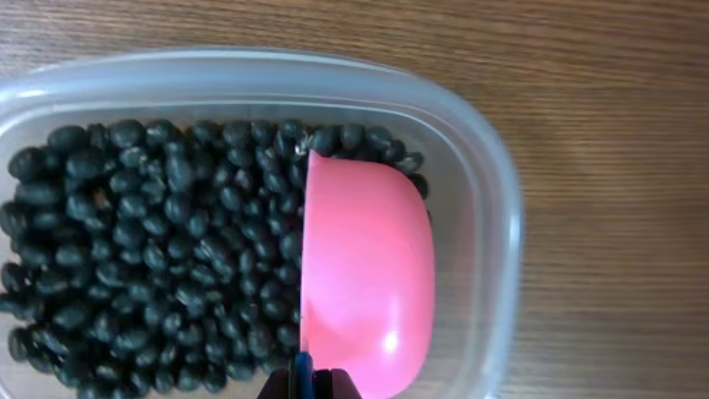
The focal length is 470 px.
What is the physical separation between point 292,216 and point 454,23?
10.3cm

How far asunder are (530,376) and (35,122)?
8.78 inches

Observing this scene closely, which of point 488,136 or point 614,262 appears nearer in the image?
point 488,136

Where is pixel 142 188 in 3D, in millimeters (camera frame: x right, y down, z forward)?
(-68, -4, 144)

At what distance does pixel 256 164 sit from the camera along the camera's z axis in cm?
15.2

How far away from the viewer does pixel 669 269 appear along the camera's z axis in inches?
8.83

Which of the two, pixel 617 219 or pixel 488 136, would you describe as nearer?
pixel 488 136

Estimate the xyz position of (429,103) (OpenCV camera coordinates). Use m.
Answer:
(0.018, -0.024, 0.121)

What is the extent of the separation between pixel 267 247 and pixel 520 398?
150 millimetres

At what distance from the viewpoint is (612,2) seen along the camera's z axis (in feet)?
0.66

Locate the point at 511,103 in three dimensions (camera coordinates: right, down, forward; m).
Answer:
(0.064, -0.039, 0.201)

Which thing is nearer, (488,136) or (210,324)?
(488,136)

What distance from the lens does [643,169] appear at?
21.5 cm

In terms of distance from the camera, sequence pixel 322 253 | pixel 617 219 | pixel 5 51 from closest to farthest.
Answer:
1. pixel 322 253
2. pixel 5 51
3. pixel 617 219

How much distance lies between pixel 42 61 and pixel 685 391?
32.2cm

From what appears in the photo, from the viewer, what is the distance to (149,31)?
176 mm

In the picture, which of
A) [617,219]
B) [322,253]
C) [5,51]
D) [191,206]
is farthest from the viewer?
[617,219]

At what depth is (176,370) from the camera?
0.509 feet

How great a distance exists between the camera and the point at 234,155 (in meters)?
0.15

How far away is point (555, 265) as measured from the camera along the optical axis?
21.6 cm

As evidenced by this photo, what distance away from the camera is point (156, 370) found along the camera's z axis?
0.502 feet

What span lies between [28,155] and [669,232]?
25.4 cm

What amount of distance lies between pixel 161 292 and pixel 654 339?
222mm
